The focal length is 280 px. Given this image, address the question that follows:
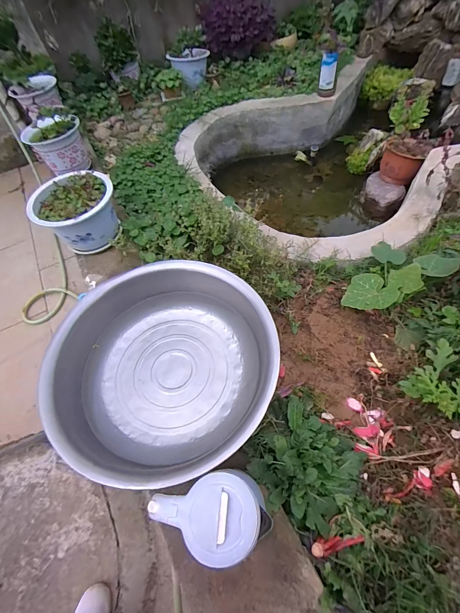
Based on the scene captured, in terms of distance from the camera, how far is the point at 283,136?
5.644ft

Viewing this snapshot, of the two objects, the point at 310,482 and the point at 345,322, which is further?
the point at 345,322

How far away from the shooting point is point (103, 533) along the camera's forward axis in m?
0.841

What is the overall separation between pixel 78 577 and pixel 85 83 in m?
2.385

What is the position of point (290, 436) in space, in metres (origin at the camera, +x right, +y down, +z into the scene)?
(0.152, 0.326, 0.714)

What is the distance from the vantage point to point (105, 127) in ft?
5.410

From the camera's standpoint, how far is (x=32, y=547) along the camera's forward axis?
0.816 m

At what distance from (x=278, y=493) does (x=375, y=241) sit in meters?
0.844

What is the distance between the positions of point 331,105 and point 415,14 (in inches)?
34.22

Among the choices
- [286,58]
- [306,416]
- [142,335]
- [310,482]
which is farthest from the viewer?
[286,58]

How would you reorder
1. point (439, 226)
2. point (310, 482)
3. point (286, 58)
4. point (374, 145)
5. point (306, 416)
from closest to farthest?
point (310, 482) → point (306, 416) → point (439, 226) → point (374, 145) → point (286, 58)

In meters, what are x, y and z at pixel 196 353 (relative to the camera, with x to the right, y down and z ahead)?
(-0.095, 0.132, 0.795)

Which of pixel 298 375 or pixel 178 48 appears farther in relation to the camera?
pixel 178 48

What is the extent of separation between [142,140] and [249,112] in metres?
0.643

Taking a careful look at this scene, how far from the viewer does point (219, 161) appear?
5.724ft

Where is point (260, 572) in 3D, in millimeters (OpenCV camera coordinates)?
(59, 519, 553)

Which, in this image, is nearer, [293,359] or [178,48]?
[293,359]

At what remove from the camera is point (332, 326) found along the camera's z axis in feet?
2.896

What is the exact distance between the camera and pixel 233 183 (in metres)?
1.692

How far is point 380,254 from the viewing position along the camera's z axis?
0.927 metres

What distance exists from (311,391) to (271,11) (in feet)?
7.503

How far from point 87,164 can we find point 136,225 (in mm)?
590

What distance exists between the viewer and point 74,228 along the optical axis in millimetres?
908
